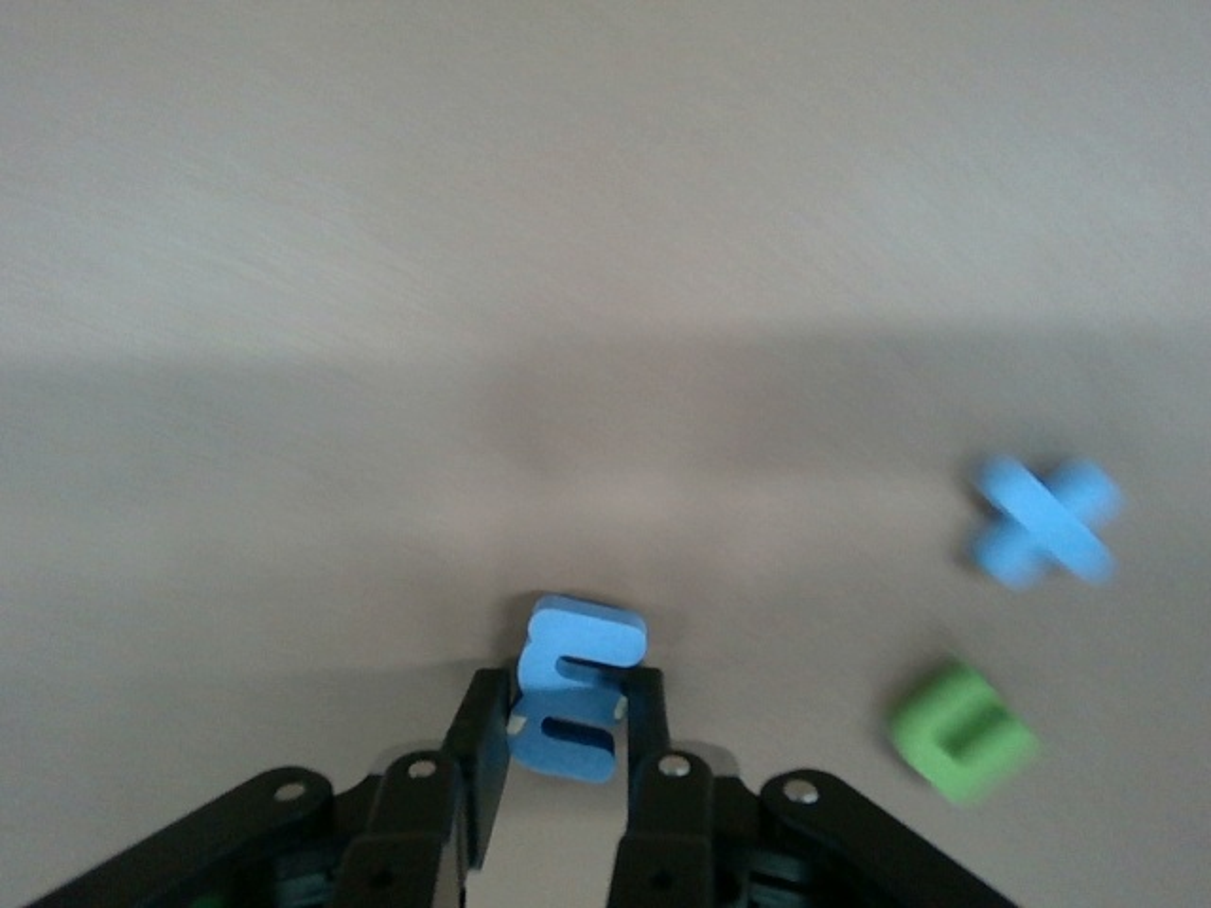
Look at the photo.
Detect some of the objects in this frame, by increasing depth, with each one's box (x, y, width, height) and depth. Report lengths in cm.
blue letter X: [973, 458, 147, 130]; 15.1 cm
green letter block: [889, 666, 150, 136]; 16.2 cm

